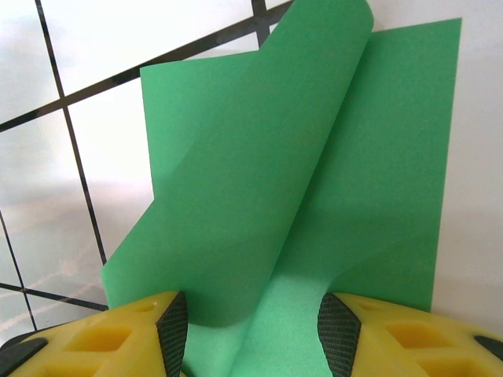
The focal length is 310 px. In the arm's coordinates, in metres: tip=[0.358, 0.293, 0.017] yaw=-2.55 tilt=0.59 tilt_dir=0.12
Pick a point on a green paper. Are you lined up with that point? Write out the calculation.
Green paper: pixel (208, 239)
Spot straight below the gripper: (258, 306)
Gap right in the picture ~ -0.009 m
Gap up in the picture ~ 0.024 m
Picture right, in the arm's axes = (cos(yaw), sin(yaw)) = (cos(-2.55), sin(-2.55)) = (-0.830, -0.558)
Picture up, in the arm's axes = (-sin(yaw), cos(yaw)) = (0.558, -0.830)
Move = gap right * picture right + gap up * picture up = -0.009 * (-0.830, -0.558) + 0.024 * (0.558, -0.830) = (0.021, -0.015) m
Target = tip + move = (0.358, 0.293) + (0.021, -0.015) = (0.379, 0.278) m
Distance to move = sqrt(0.021**2 + (-0.015)**2) = 0.026 m
Lined up (within 0.02 m)? 0.026 >= 0.02, so no
